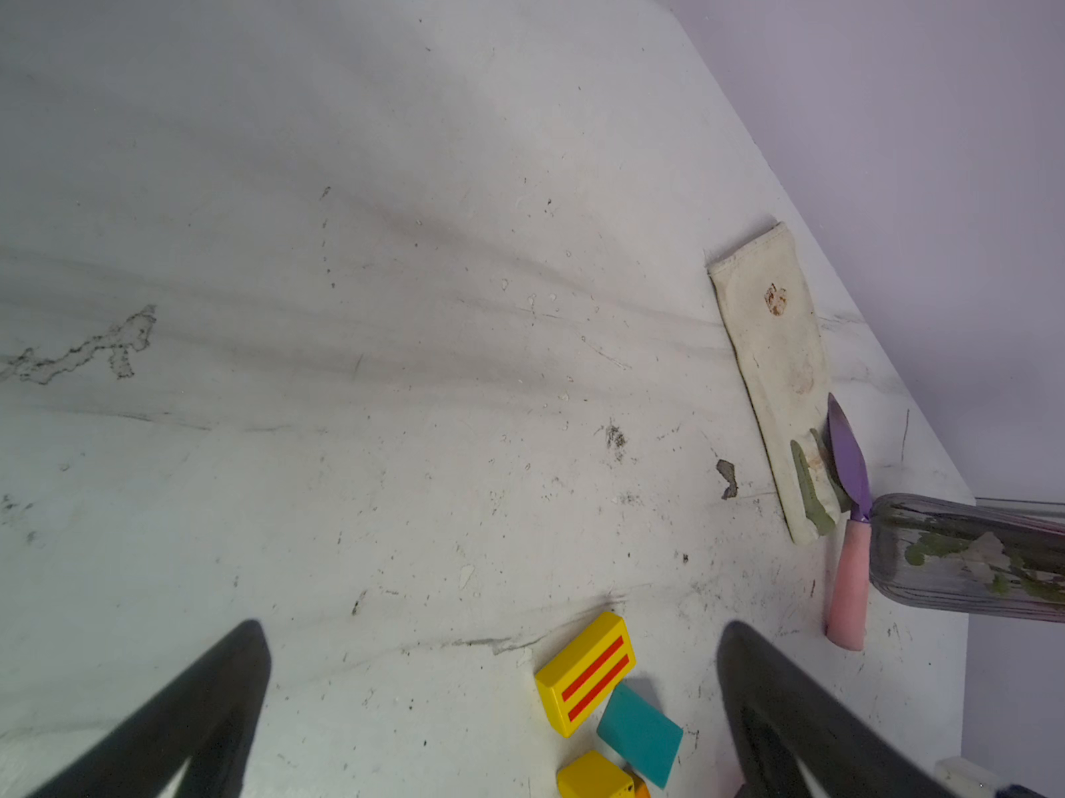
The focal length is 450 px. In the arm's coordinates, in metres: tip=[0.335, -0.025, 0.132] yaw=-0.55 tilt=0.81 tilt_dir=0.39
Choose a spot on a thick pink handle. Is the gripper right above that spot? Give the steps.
Thick pink handle: at (845, 630)
Where the gripper would land: (348, 559)
Error right in the image ≈ 0.416 m
Error up in the image ≈ -0.092 m
Image right, in the arm's axes = (cos(yaw), sin(yaw)) = (cos(-0.55), sin(-0.55)) = (0.853, -0.523)
Image up, in the arm's axes = (-sin(yaw), cos(yaw)) = (0.523, 0.853)
Move = error right × image right + error up × image up = 0.416 × (0.853, -0.523) + (-0.092) × (0.523, 0.853) = (0.307, -0.296) m
Goal = tip + move = (0.335, -0.025) + (0.307, -0.296) = (0.642, -0.321) m
Distance to move = √(0.307² + (-0.296)²) = 0.426 m
Lined up (within 0.02 m)? 0.426 ≥ 0.02, so no
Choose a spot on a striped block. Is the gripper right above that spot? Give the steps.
Striped block: at (592, 666)
Where the gripper would land: (348, 559)
Error right in the image ≈ 0.127 m
Error up in the image ≈ -0.062 m
Image right, in the arm's axes = (cos(yaw), sin(yaw)) = (cos(-0.55), sin(-0.55)) = (0.853, -0.523)
Image up, in the arm's axes = (-sin(yaw), cos(yaw)) = (0.523, 0.853)
Move = error right × image right + error up × image up = 0.127 × (0.853, -0.523) + (-0.062) × (0.523, 0.853) = (0.076, -0.119) m
Goal = tip + move = (0.335, -0.025) + (0.076, -0.119) = (0.411, -0.144) m
Distance to move = √(0.076² + (-0.119)²) = 0.141 m
Lined up (within 0.02 m)? 0.141 ≥ 0.02, so no
